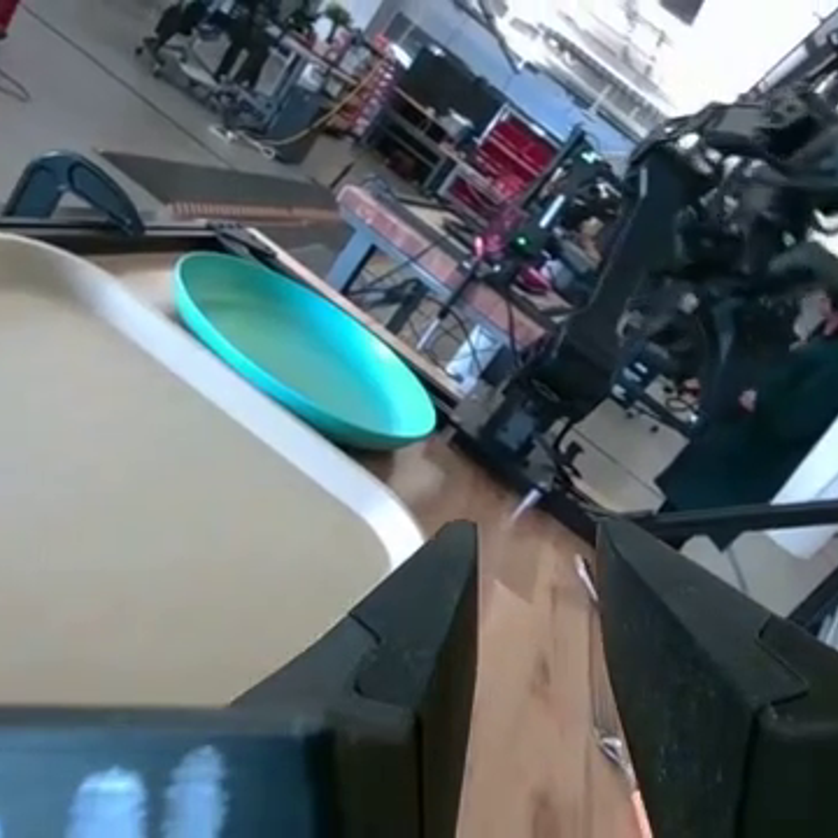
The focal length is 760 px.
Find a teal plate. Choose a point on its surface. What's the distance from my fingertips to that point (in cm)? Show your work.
Where the fingertips would meet: pixel (547, 557), depth ≈ 11.0 cm
Teal plate: pixel (294, 345), depth ≈ 69.8 cm
Forward = object depth - fingertip depth = 69.8 - 11.0 = 58.8 cm
Right of the fingertips ≈ -18.0 cm
Down from the fingertips ≈ -9.3 cm
Straight-line distance = √(forward² + right² + down²) = √(58.8² + (-18.0)² + (-9.3)²) = 62.2 cm
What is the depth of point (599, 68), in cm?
462.2
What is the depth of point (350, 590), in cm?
44.3
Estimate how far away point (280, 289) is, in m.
0.73
